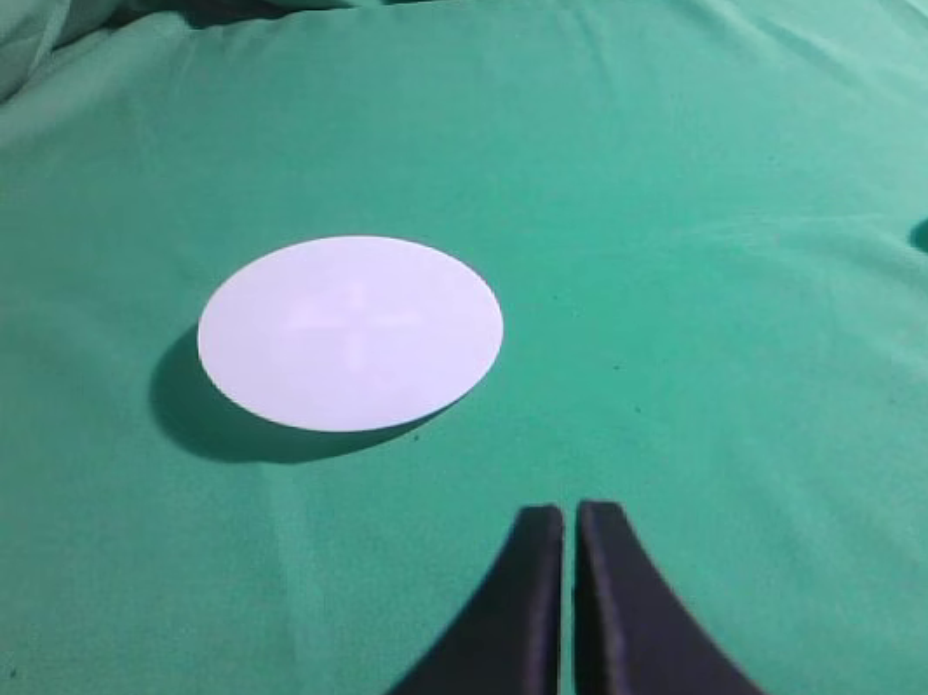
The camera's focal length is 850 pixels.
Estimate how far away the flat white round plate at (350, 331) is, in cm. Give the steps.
Real size ≈ 11.6 cm
Opposite edges: (197, 333), (502, 333)
Apparent size = 502 - 197 = 305 px
Distance = focal length * real size / apparent size = 850 * 11.6 / 305 = 32.3 cm
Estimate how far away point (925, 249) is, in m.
0.372
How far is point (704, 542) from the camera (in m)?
0.264
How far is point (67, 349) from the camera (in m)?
0.351
